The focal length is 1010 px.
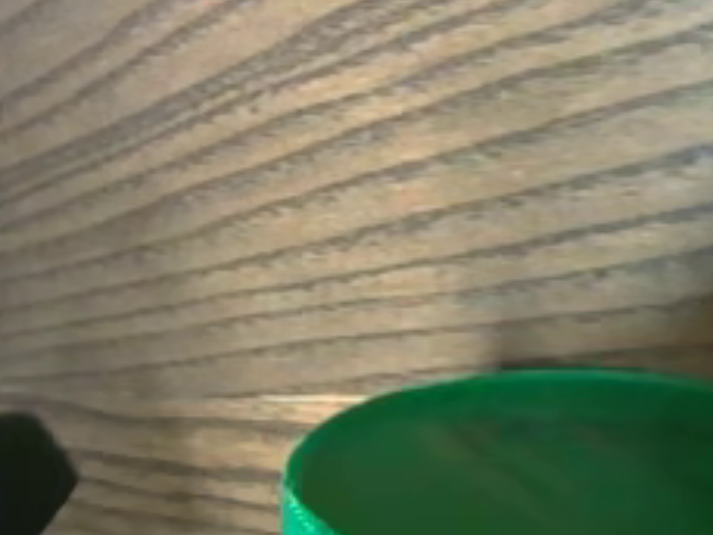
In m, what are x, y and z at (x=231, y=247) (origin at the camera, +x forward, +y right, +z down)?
(0.187, -0.020, -0.003)

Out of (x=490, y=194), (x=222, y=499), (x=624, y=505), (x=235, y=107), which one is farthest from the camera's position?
(x=222, y=499)

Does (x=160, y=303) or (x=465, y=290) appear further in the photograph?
(x=160, y=303)

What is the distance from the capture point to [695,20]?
0.126 metres

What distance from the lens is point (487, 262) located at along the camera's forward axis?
15.3 centimetres

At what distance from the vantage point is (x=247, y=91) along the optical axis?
17.8 centimetres

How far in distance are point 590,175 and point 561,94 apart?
1.2 centimetres

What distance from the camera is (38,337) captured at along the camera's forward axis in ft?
0.746

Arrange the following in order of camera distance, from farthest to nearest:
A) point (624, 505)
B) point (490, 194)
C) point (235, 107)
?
point (235, 107), point (490, 194), point (624, 505)

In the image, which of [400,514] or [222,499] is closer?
[400,514]

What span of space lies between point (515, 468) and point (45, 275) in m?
0.143

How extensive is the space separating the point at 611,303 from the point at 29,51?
12.7 centimetres

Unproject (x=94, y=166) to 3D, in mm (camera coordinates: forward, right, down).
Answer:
(206, -47, -18)

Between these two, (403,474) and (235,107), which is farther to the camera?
(235,107)

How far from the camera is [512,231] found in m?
0.150

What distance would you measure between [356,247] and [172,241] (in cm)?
4.3

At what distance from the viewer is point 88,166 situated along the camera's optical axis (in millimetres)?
207

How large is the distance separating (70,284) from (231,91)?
61 mm

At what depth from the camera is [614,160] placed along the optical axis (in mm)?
137

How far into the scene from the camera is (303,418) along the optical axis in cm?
18.4

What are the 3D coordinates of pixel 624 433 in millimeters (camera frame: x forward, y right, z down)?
(111, 30, 19)

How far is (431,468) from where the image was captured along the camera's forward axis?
104 millimetres
